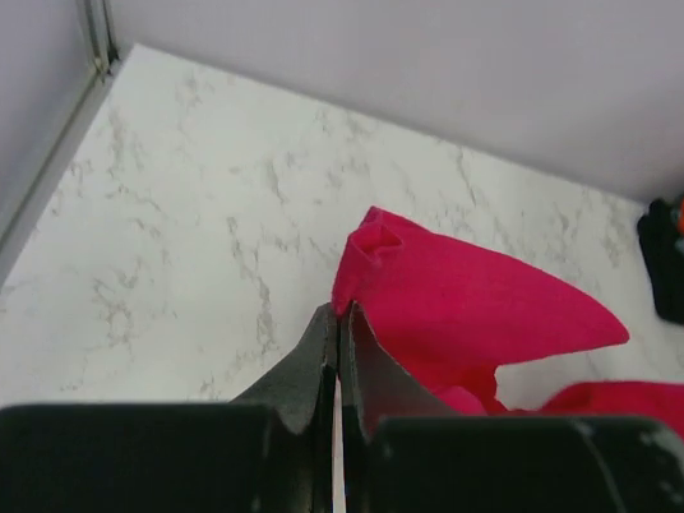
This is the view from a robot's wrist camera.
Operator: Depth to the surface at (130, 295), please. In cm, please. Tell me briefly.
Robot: Depth: 51.9cm.
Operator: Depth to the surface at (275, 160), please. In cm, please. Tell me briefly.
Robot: Depth: 64.6cm.
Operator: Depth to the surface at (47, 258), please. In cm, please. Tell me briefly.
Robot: Depth: 51.3cm.
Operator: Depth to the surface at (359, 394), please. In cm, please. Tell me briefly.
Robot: Depth: 8.2cm.
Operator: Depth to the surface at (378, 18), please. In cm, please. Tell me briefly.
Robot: Depth: 59.8cm.
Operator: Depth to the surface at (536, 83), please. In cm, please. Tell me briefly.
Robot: Depth: 64.4cm.
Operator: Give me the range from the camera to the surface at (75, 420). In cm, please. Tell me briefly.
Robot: I'd say 3.3cm.
